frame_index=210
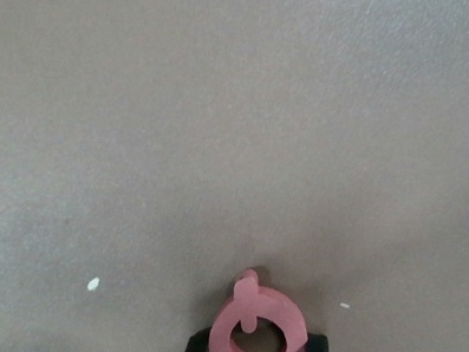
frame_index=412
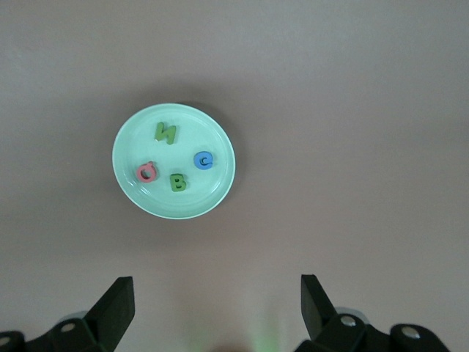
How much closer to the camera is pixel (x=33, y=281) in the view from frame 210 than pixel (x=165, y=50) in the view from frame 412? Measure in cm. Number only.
25.7
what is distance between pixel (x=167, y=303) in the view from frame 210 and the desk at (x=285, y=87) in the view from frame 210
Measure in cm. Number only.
8.3
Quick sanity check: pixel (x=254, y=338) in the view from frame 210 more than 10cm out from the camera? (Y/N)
Y
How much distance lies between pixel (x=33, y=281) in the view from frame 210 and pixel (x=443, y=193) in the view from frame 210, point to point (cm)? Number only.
14.2
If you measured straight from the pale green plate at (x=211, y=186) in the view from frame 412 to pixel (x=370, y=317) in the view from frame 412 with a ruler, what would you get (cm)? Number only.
46.8
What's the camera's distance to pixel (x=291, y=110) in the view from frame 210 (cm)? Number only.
14.7
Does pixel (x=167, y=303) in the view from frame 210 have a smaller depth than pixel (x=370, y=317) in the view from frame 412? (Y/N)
Y
